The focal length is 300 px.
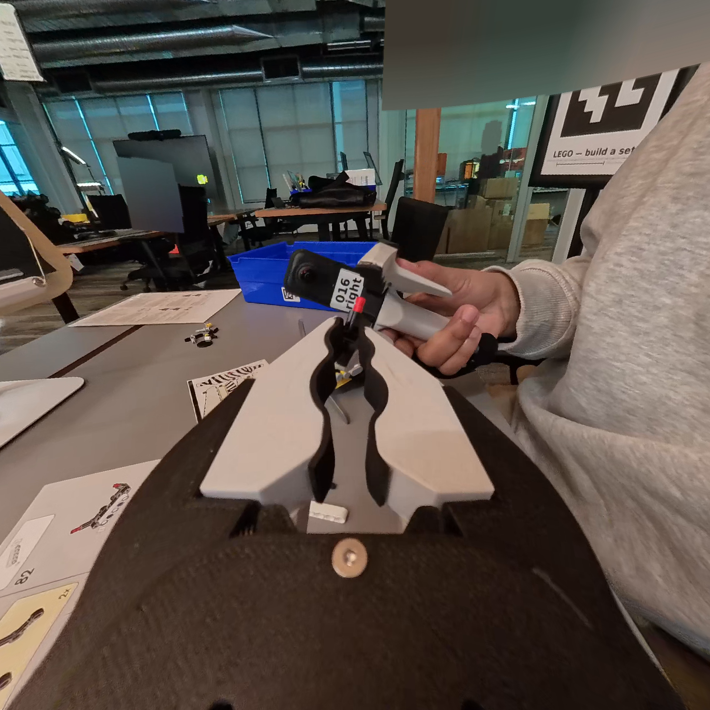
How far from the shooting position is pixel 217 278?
364.2cm

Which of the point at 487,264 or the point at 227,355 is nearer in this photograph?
the point at 227,355

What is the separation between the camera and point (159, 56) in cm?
429.6

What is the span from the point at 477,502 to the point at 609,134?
0.797m

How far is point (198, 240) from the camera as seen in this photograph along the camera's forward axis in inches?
92.96

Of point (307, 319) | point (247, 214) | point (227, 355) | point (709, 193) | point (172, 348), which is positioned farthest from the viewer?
point (247, 214)

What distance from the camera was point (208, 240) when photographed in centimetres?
251.6

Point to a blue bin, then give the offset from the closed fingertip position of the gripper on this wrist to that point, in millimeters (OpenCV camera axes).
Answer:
[269,269], offset (-174, -160, 451)

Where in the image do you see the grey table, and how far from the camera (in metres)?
[126,399], 0.371 metres

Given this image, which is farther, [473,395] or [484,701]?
[473,395]

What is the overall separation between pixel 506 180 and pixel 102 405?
5.052 m

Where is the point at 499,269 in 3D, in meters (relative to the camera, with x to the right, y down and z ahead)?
(0.140, -0.083, 0.289)

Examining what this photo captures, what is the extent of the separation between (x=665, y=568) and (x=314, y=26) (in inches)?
231.96

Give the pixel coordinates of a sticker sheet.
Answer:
(226, 384)

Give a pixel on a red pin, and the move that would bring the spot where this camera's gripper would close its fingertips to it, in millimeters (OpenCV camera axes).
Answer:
(357, 306), offset (1, -10, -7)

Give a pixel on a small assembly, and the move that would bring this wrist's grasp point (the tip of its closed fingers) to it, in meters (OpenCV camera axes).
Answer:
[204,336], offset (-0.259, -0.018, 0.359)

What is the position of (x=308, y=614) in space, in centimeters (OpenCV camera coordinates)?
(-0.7, 3.8, 4.4)

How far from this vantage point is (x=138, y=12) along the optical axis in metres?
3.516

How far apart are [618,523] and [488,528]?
22.3cm

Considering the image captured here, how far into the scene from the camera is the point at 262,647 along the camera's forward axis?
0.134ft

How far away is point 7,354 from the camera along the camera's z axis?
0.502 m

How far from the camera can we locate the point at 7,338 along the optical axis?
7.925ft
